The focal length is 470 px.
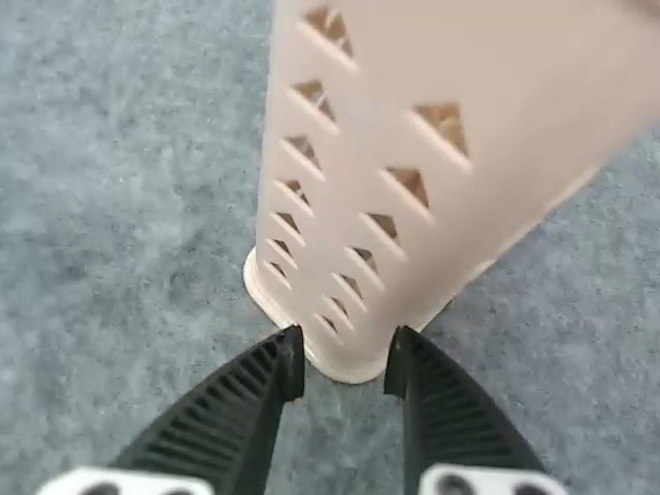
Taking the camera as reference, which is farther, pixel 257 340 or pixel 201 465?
pixel 257 340

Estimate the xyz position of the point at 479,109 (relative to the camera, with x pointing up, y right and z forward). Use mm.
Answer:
(20, 23, 70)

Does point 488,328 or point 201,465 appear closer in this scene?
point 201,465

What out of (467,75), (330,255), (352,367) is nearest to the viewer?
(467,75)

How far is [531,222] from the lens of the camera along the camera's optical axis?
8.3 cm

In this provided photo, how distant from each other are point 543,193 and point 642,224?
0.199 metres

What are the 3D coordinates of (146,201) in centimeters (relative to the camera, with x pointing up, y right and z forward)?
(1.7, -6.9, 18.3)

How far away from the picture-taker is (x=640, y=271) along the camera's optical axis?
0.216 m

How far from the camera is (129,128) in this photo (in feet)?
0.653

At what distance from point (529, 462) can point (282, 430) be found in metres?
0.090

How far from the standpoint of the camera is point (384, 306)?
0.397 ft

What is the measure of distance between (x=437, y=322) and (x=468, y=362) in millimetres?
18

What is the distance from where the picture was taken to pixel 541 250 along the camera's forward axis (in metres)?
0.211

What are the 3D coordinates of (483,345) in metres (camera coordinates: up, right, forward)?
(-0.039, 0.062, 0.182)

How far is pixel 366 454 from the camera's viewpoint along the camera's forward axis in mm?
155

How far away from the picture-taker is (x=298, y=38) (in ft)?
0.289

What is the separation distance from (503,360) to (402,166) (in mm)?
123

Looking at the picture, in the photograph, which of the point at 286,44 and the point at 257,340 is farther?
the point at 257,340

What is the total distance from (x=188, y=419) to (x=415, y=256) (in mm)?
56

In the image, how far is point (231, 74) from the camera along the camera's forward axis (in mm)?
226

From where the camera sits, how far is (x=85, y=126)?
196 mm

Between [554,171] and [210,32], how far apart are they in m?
0.215

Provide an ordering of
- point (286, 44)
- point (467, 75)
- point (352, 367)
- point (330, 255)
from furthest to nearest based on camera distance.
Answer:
point (352, 367) → point (330, 255) → point (286, 44) → point (467, 75)
